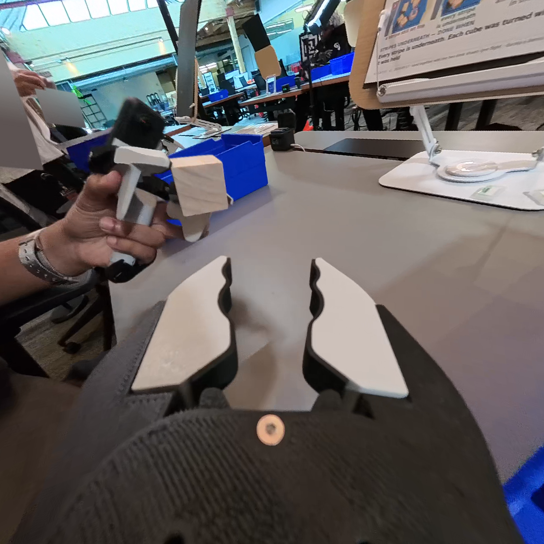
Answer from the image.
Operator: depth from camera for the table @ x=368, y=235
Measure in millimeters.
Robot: approx. 313 mm
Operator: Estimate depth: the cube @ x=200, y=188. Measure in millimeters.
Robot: approx. 184 mm
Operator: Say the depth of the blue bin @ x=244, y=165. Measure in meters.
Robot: approx. 0.481 m
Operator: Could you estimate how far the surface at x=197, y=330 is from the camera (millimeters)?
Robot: approx. 80 mm
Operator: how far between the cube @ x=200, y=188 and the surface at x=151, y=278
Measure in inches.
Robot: approx. 9.3 in
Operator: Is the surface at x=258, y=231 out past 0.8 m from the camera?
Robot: no
